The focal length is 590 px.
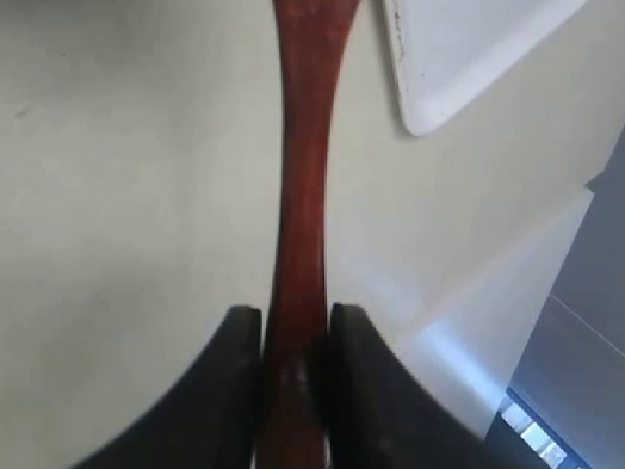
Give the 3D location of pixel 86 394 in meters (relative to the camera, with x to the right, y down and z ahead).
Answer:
(-0.124, 0.087, 0.330)

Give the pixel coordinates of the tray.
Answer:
[494, 13]

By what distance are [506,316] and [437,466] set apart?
0.81m

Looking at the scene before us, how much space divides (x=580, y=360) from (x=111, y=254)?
155.2 centimetres

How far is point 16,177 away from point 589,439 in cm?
191.7

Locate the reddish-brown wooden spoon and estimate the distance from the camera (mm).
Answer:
[303, 155], 100 mm

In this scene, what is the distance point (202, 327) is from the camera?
1.176 ft

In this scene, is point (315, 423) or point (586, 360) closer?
point (315, 423)

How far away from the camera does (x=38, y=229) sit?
235 millimetres

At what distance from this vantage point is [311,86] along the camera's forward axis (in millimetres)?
96

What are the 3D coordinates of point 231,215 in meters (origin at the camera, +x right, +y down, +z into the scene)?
(-0.042, -0.010, 0.306)

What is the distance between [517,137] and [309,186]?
1.349 feet

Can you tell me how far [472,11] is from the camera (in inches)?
12.64

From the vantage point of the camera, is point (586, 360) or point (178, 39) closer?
point (178, 39)

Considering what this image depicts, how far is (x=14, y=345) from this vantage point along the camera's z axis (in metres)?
0.27

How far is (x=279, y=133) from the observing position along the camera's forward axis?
0.29 m

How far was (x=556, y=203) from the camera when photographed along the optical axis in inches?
25.70

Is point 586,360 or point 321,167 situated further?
point 586,360

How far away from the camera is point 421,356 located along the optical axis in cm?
69.2
